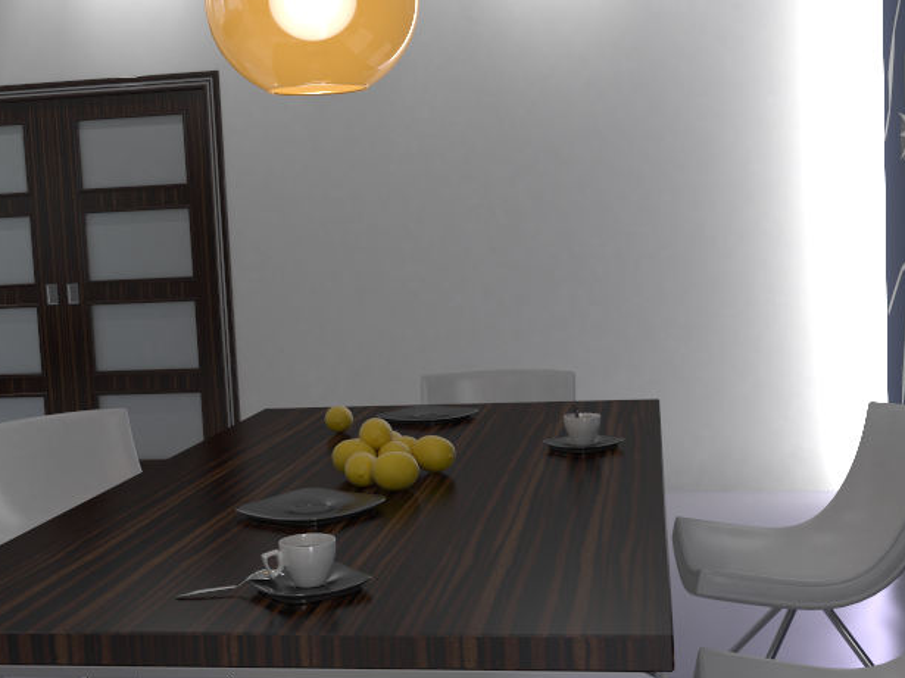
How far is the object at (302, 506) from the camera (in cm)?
237.1
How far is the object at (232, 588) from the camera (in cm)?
186.4
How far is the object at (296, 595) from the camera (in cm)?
186.5
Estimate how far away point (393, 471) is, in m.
2.482
